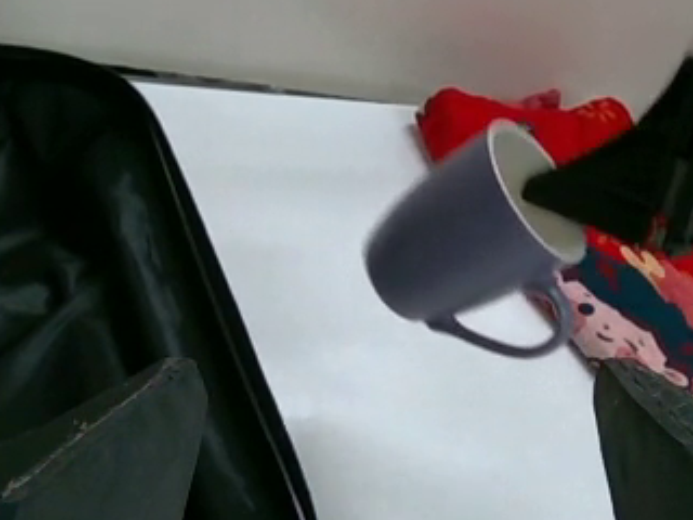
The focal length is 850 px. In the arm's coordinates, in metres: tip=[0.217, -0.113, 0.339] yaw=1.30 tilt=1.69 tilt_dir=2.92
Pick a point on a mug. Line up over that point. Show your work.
Mug: at (458, 248)
Spot straight below the gripper: below the image
Offset right in the image ≈ 0.083 m
Offset up in the image ≈ 0.215 m
Image right, in the arm's axes = (cos(yaw), sin(yaw)) = (cos(1.30), sin(1.30)) = (0.267, 0.964)
Image up, in the arm's axes = (-sin(yaw), cos(yaw)) = (-0.964, 0.267)
Move = offset right × image right + offset up × image up = 0.083 × (0.267, 0.964) + 0.215 × (-0.964, 0.267) = (-0.185, 0.137) m
Target = tip + move = (0.217, -0.113) + (-0.185, 0.137) = (0.032, 0.024) m
Distance to move = √((-0.185)² + 0.137²) = 0.230 m
Lined up before moving (within 0.02 m)? 0.230 ≥ 0.02, so no
